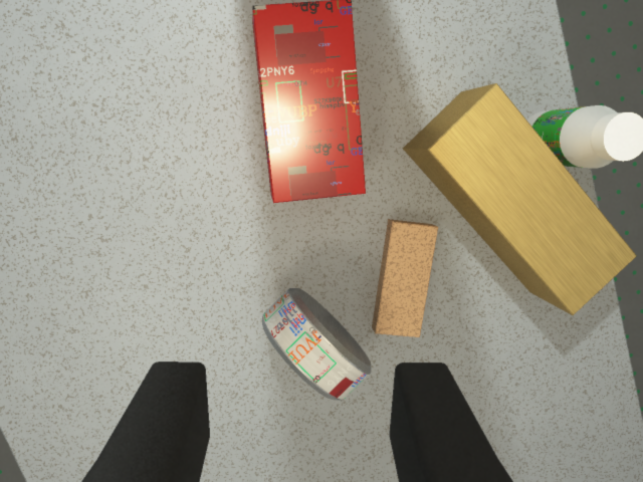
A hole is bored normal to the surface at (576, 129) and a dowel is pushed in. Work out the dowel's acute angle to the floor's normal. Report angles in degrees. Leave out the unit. 68
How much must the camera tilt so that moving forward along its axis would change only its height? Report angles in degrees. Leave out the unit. 12
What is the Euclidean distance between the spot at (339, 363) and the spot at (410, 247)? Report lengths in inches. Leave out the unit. 4.5
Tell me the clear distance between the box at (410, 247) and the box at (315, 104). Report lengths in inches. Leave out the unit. 1.5
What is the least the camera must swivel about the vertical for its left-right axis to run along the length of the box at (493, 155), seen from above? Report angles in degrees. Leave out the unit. 47
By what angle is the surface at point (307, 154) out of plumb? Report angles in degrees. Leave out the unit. 90
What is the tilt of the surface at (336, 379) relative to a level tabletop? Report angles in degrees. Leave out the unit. 19
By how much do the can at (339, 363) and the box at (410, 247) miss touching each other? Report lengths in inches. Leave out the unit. 0.7
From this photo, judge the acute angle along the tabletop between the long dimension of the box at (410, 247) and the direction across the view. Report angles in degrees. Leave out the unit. 82
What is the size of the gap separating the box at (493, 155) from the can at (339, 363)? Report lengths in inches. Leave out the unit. 5.1
